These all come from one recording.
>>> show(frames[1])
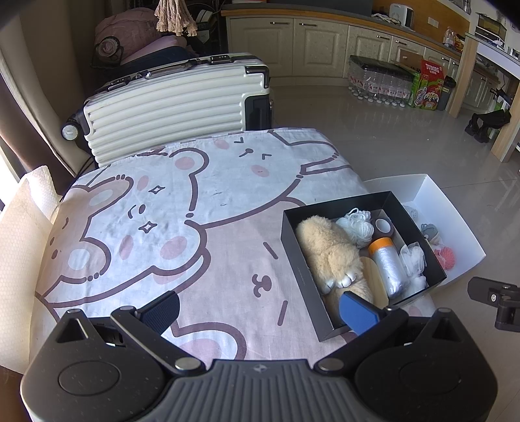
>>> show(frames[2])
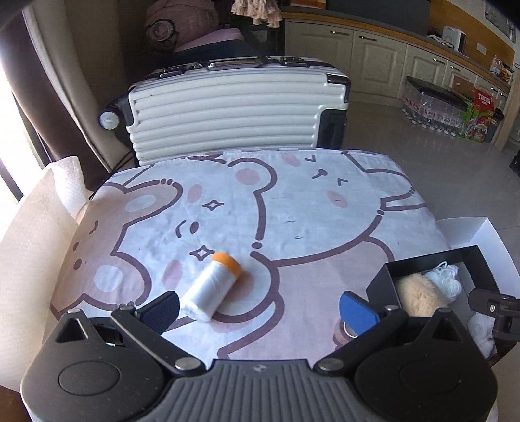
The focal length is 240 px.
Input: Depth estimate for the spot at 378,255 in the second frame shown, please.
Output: 13.5 inches
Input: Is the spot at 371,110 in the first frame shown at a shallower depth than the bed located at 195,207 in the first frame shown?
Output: no
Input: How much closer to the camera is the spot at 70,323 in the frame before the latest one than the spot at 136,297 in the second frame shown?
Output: 9.5 inches
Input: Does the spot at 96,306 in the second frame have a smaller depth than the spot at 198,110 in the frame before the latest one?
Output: yes
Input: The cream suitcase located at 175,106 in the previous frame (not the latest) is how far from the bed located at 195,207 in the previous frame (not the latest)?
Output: 10.6 inches
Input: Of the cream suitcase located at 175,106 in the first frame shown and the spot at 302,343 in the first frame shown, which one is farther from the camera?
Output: the cream suitcase located at 175,106 in the first frame shown
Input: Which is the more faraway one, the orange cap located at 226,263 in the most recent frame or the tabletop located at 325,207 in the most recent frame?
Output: the tabletop
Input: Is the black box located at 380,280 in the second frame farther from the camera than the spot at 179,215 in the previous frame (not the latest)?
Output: no
